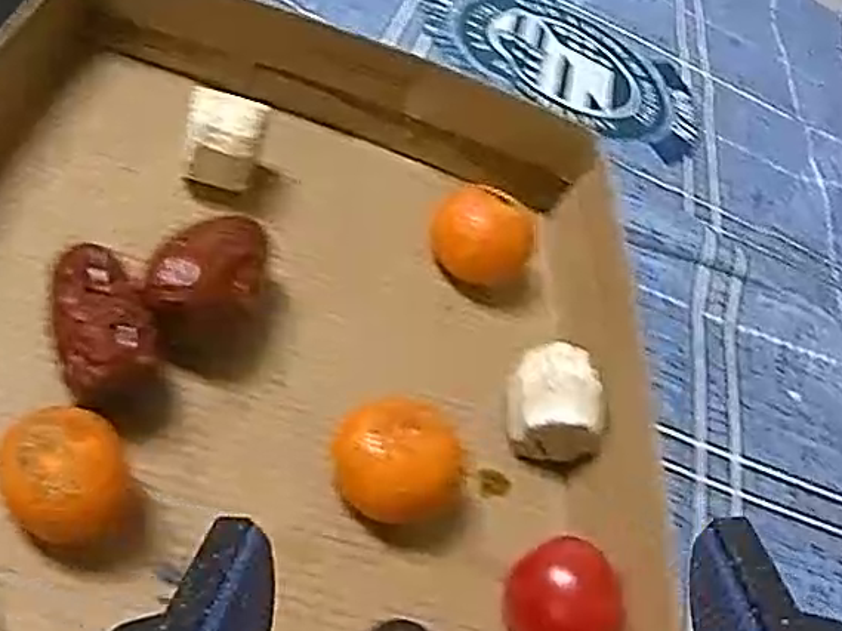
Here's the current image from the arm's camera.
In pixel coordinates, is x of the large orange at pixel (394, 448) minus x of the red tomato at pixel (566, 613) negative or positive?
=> Negative
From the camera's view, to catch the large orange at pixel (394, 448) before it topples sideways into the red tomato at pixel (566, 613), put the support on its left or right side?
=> Right
